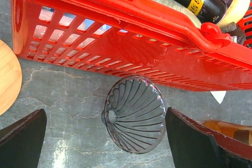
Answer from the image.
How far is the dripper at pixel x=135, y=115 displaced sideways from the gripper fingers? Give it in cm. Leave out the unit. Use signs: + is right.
+4.9
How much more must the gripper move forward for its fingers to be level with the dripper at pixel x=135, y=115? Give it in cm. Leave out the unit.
11.8
